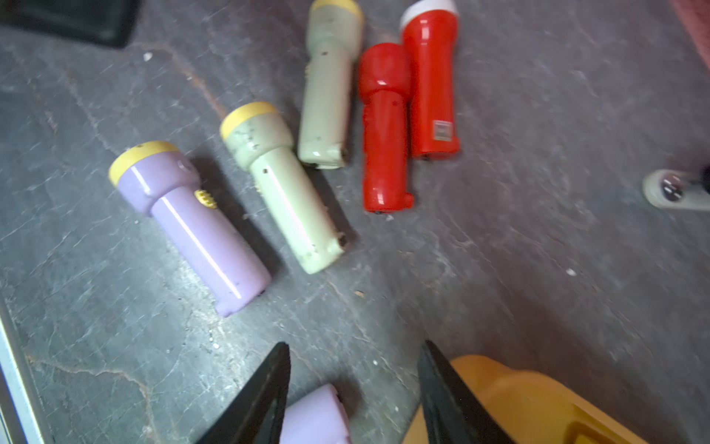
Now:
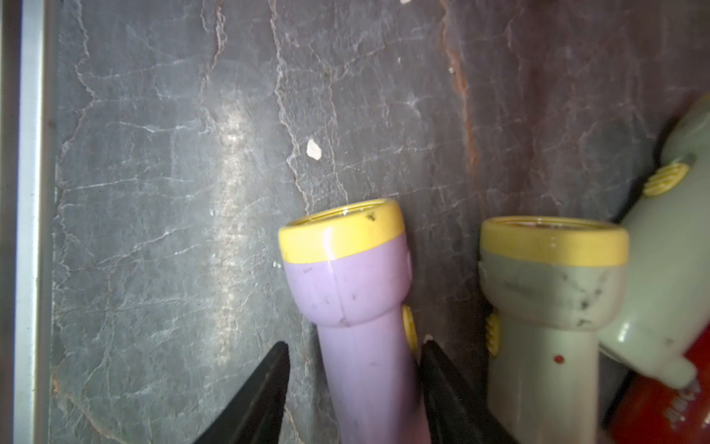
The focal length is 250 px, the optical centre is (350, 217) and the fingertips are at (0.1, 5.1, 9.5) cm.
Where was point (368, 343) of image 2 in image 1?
[171, 203]
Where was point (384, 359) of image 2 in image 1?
[184, 209]
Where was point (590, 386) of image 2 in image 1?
[279, 175]
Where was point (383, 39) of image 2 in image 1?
[144, 81]
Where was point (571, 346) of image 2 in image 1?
[265, 162]
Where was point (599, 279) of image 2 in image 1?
[248, 124]
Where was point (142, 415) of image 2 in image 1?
[92, 347]
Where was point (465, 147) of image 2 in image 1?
[216, 110]
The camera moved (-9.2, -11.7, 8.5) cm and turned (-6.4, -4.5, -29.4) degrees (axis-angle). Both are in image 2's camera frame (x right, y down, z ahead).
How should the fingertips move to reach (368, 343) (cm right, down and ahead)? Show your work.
Match in image 1: (171, 203)
Lens distortion: small
Without the rotation = (171, 203) rotated by (6.4, 4.5, 29.4) degrees = (229, 97)
Shift in y = 97 − 343 = -246 px
Pixels from centre = 97 − 217 = -120 px
Depth = (focal length × move down − pixels from centre × move ahead) / shift = (250 × (-11.7) − (-120) × 8.5) / (-246) = (-2925 − (-1020)) / (-246) = -1905 / (-246) = 7.7 cm
Right of the camera ≈ 0.6 cm
Down from the camera ≈ 3.6 cm
From the fingertips = (right, down, depth) − fingertips = (0.6, 3.6, 7.7) − (0.1, 5.1, 9.5) = (0.5, -1.5, -1.8) cm
Between the fingers? no
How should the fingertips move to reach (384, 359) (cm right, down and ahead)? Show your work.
Match in image 1: (184, 209)
Lens distortion: small
Without the rotation = (184, 209) rotated by (6.4, 4.5, 29.4) degrees = (237, 108)
Shift in y = 108 − 359 = -251 px
Pixels from centre = 108 − 217 = -109 px
Depth = (focal length × move down − pixels from centre × move ahead) / shift = (250 × (-11.7) − (-109) × 8.5) / (-251) = (-2925 − (-926.5)) / (-251) = -1998.5 / (-251) = 8.0 cm
Right of the camera ≈ 1.1 cm
Down from the camera ≈ 4.2 cm
From the fingertips = (right, down, depth) − fingertips = (1.1, 4.2, 8.0) − (0.1, 5.1, 9.5) = (1.0, -0.9, -1.5) cm
Between the fingers? maybe
